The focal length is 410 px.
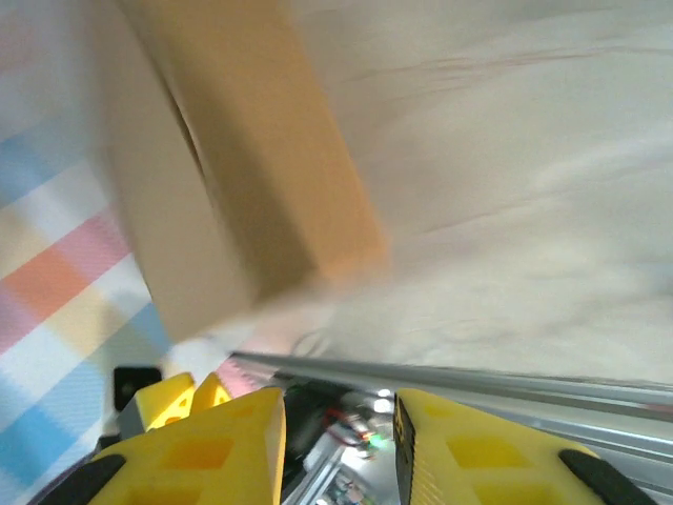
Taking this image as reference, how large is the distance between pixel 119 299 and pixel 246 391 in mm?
286

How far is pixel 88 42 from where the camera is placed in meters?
0.25

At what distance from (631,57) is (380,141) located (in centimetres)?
8.2

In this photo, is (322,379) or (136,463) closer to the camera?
(136,463)

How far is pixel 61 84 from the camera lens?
1.112 ft

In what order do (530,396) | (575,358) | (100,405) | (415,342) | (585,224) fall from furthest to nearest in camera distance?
(100,405)
(415,342)
(530,396)
(575,358)
(585,224)

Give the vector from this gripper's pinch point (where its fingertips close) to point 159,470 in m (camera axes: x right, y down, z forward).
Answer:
(-0.027, -0.003, -0.031)

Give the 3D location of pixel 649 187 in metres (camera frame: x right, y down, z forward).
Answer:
(0.084, -0.018, 0.108)

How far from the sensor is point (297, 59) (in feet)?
0.51

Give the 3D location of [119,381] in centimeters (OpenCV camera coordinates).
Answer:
(-17.6, 10.5, 33.9)

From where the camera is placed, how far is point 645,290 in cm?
13.0

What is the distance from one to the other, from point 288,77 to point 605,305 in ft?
0.47

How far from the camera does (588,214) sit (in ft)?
0.41

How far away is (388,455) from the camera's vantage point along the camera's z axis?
502mm

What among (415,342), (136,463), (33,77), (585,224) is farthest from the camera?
(33,77)

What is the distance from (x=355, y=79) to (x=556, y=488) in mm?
131

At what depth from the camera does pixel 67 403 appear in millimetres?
653

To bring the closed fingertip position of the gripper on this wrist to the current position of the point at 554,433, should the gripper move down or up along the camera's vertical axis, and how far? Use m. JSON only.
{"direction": "down", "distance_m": 0.063}

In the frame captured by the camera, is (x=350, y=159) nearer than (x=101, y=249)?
Yes

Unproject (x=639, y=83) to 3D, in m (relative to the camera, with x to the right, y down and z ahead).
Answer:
(0.071, -0.039, 0.094)

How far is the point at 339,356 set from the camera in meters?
0.36

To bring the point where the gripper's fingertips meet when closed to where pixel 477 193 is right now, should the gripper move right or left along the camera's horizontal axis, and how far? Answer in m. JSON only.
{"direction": "right", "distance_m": 0.050}

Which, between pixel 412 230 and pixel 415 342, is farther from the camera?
pixel 415 342

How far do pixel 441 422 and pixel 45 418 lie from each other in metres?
0.76

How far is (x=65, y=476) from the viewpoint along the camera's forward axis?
63.6 cm

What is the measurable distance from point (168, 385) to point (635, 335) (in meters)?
0.25

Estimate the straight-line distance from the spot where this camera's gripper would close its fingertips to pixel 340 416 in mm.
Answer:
418
